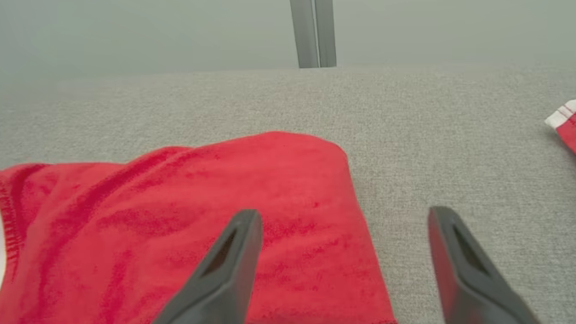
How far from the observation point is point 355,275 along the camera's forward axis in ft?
0.58

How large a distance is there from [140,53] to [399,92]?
1.857 feet

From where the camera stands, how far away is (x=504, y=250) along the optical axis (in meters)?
0.21

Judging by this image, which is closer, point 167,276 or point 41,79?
point 167,276

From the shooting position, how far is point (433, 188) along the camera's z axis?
0.832 feet

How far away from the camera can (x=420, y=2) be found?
0.63 m

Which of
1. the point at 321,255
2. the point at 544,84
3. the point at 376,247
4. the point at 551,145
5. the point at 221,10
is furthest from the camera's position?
the point at 221,10

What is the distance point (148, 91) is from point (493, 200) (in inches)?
13.31

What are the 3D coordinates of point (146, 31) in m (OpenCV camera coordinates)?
(-0.242, -0.224, 0.754)

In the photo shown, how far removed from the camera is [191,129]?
35.0 cm

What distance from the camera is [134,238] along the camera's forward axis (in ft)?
0.70

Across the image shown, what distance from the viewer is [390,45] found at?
0.68m

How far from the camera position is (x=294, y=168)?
0.744ft

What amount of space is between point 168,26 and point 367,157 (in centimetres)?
57.3

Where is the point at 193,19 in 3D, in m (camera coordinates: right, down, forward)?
(-0.157, -0.238, 0.728)

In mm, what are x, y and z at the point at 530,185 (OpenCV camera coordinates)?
(151, 15, 246)

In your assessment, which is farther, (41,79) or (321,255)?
(41,79)

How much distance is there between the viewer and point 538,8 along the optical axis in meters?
0.59

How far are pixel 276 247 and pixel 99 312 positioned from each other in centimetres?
8.4

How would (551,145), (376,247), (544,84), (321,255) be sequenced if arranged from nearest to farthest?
(321,255) < (376,247) < (551,145) < (544,84)

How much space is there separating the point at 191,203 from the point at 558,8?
0.62 meters

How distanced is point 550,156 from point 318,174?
167 millimetres
